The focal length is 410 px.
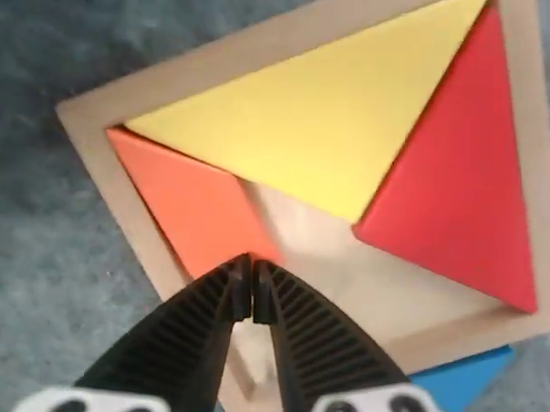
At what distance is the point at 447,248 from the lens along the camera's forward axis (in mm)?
122

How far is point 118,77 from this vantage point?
0.353ft

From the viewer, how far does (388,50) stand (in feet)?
0.33

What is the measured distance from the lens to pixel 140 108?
0.10 meters

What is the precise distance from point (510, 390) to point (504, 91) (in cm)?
11.9

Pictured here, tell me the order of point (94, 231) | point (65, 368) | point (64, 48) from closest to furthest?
point (64, 48)
point (94, 231)
point (65, 368)

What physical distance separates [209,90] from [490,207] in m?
0.08

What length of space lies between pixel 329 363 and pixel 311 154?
0.05 meters

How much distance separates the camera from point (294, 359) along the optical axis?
8.9 cm

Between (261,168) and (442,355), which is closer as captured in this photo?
(261,168)

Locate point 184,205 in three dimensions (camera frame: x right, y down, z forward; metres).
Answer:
(-0.025, 0.000, 0.114)

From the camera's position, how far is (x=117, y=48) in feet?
0.35

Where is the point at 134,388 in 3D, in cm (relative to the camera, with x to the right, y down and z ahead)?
(-2.6, 3.4, 7.8)

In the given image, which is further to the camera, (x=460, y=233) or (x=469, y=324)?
(x=469, y=324)

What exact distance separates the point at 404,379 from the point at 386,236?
0.149 feet

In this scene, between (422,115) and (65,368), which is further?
(65,368)

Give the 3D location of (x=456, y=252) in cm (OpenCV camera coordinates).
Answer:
(5.3, 1.4, 12.3)

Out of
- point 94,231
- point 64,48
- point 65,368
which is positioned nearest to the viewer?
point 64,48

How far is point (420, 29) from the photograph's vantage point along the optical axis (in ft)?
0.32

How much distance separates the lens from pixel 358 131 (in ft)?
0.35

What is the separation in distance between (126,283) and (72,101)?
0.196 feet

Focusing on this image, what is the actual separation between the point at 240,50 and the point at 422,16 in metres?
0.04

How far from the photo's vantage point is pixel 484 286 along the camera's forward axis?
0.420ft
